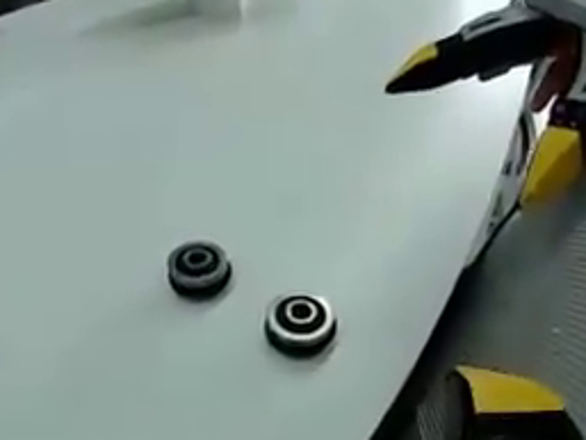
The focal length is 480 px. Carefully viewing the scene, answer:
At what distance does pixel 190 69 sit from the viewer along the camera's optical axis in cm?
65.2

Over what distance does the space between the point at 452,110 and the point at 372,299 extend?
325mm

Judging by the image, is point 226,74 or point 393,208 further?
point 226,74

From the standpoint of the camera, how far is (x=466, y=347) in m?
0.300

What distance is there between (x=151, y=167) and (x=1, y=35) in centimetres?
71.7

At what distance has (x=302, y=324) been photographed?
0.955ft

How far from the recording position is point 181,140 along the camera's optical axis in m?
0.495

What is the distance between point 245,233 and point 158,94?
0.978 feet

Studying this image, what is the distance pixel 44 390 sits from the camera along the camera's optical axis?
0.259 m

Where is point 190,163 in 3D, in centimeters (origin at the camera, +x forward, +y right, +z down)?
(46.1, -10.0, -5.5)

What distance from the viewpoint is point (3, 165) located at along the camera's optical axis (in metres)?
0.452

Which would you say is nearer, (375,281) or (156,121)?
(375,281)

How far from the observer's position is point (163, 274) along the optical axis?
0.344 meters

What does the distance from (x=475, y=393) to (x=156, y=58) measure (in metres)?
0.705

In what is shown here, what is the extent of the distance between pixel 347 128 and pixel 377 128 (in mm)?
33

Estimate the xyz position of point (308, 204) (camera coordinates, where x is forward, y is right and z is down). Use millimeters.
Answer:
(415, 14, -14)

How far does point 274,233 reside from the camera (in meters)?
0.383

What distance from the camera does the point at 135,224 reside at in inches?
15.27

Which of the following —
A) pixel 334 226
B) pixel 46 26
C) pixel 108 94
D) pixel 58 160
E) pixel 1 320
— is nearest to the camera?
pixel 1 320

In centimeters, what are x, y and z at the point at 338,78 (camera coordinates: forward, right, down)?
(62.4, 6.3, -18.7)

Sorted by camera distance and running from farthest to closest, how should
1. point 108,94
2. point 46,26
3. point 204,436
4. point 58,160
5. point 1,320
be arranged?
point 46,26 > point 108,94 > point 58,160 > point 1,320 > point 204,436

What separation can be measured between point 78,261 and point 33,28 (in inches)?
30.91
